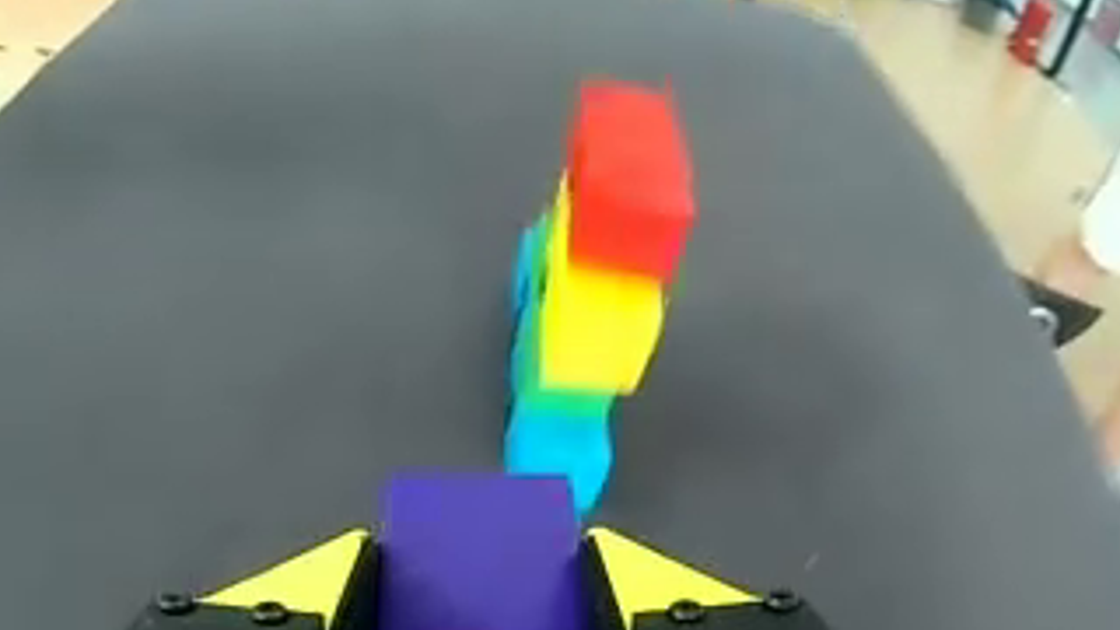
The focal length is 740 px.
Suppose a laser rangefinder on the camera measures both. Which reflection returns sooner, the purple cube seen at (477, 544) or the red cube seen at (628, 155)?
the purple cube

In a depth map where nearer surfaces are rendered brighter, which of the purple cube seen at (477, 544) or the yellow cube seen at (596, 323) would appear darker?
the yellow cube

